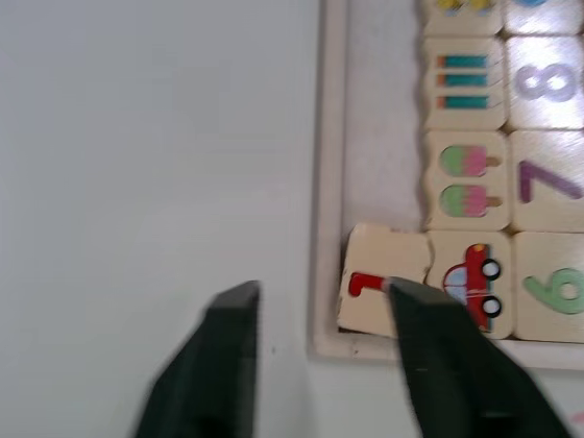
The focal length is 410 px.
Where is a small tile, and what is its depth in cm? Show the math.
Position in the image: (558, 265)
Endpoints: (559, 233), (560, 341)
Span in the image = √((560 − 559)² + (341 − 233)²) = 108 px
True span ≈ 3.5 cm
Distance from the camera = focal length × true span / span in the image = 410 × 3.5 / 108 = 13.3 cm
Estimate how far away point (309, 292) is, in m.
0.14
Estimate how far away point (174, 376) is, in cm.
6.7
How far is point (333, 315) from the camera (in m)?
0.14
